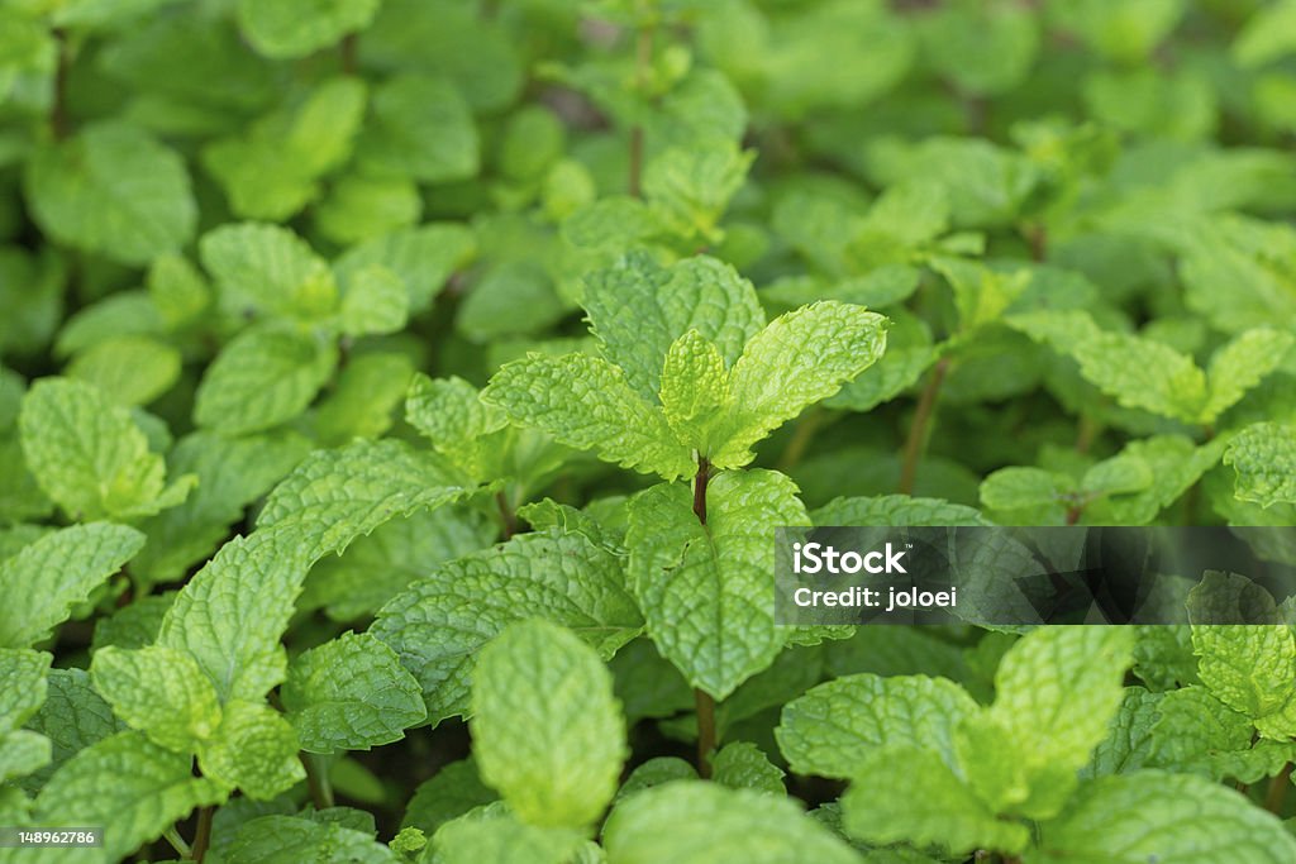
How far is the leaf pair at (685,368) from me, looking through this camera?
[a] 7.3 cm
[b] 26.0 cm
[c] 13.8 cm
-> b
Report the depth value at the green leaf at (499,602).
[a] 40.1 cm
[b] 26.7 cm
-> b
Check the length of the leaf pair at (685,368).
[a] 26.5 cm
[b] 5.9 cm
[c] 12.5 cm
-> b
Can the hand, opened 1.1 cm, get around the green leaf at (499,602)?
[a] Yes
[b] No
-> b
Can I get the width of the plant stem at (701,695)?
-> 0.2 cm.
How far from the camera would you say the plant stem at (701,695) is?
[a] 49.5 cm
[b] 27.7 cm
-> b
